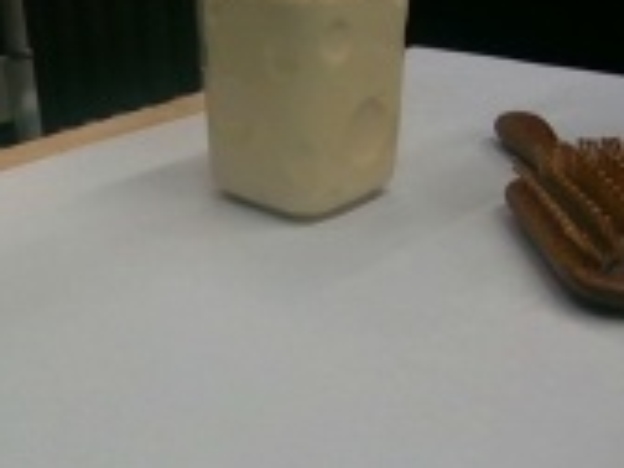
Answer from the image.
What's the depth of the point at (1, 354) in this frame? Report lengths in m.
=> 0.296
What's the depth of the point at (477, 24) in this frame? Report lengths in m.
=> 1.357
What's the depth of the point at (317, 83) in this frame? Report lengths in m.
=> 0.386
What's the depth of the point at (79, 83) in this frame? Report lengths in m.
=> 2.282
